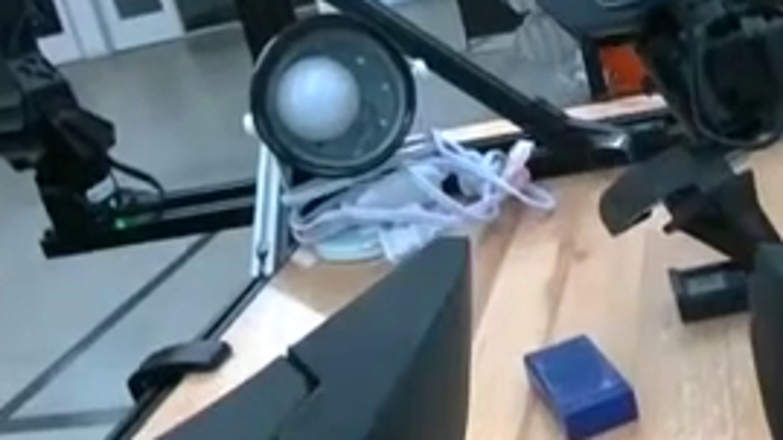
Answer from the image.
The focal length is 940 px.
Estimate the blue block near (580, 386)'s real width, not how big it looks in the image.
It's about 3.6 centimetres across.
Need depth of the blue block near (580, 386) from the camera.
43.2 centimetres.
